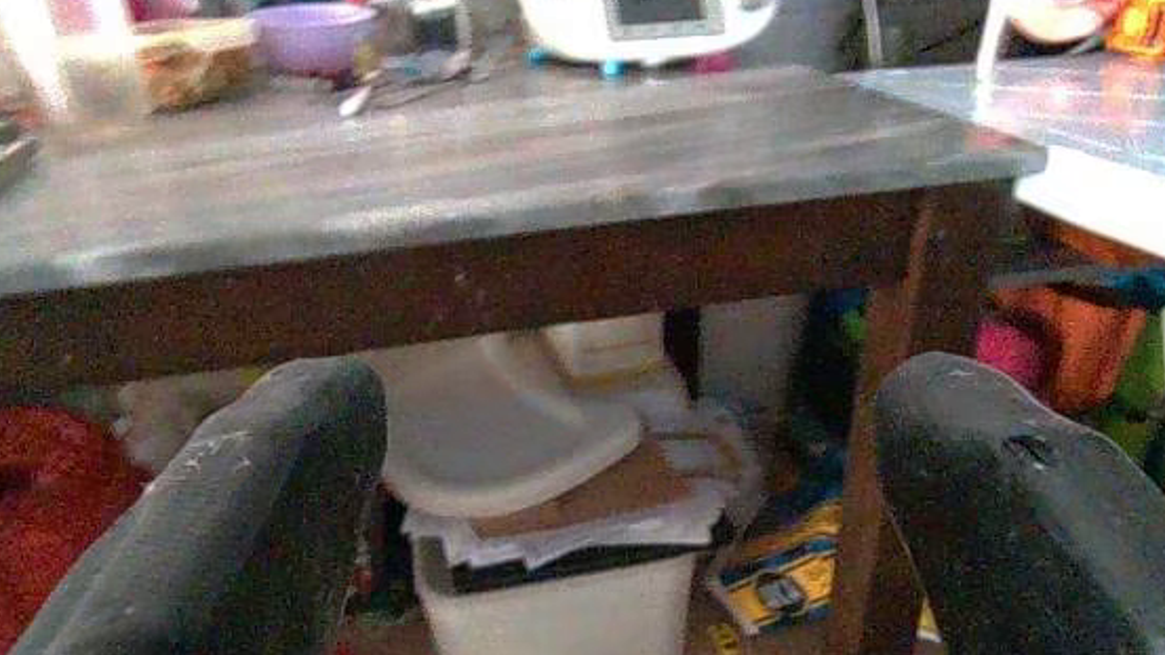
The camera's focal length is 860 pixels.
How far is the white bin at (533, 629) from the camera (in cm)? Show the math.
Physical span ~ 29.1 cm
Edge pixels: (430, 624), (682, 638)
Span in pixels = sqrt((682 - 430)**2 + (638 - 624)**2) = 252 px
Depth = focal length * physical span / span in pixels = 860 * 29.1 / 252 = 99.3 cm
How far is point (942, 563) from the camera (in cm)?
8.4
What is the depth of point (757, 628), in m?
1.034
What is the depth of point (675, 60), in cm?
84.3
